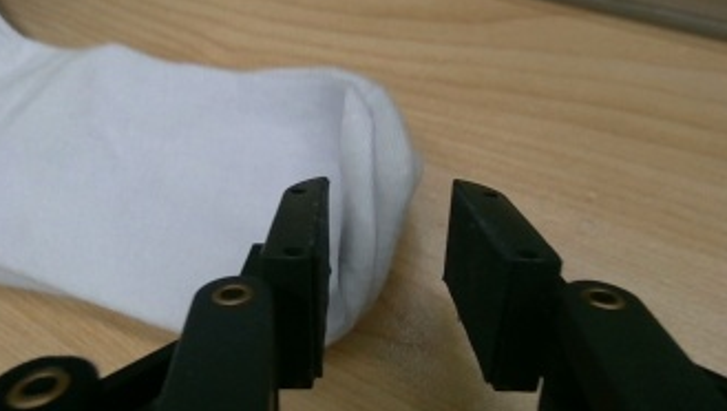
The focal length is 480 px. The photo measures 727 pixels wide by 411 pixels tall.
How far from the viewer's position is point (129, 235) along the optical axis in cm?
12.8

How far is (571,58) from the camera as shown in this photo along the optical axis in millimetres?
162

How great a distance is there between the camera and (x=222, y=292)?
0.07 metres

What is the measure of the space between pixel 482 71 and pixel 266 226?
0.298ft

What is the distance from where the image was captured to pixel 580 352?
0.06 meters

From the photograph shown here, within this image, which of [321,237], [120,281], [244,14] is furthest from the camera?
[244,14]

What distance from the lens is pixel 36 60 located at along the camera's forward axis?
7.17 inches

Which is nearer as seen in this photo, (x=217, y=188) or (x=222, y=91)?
(x=217, y=188)

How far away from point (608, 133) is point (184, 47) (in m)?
0.15

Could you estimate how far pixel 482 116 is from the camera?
0.15 meters

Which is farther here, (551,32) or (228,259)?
(551,32)

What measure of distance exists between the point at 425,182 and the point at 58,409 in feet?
0.36

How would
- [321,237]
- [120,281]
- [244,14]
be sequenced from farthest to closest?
[244,14]
[120,281]
[321,237]

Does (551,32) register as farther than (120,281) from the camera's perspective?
Yes

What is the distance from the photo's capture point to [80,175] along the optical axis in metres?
0.15

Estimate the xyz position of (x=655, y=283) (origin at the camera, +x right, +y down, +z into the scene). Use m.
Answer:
(0.073, 0.020, 0.122)

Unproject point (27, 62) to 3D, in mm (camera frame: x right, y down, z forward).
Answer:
(-131, -56, 182)

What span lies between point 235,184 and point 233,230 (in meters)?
0.02

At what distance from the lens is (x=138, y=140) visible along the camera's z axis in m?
0.15

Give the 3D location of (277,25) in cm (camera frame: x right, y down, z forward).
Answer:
(-3.3, -6.9, 18.3)

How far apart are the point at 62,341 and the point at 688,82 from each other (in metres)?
0.20

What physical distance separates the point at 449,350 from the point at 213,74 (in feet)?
0.39

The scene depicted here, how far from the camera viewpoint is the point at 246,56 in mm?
176
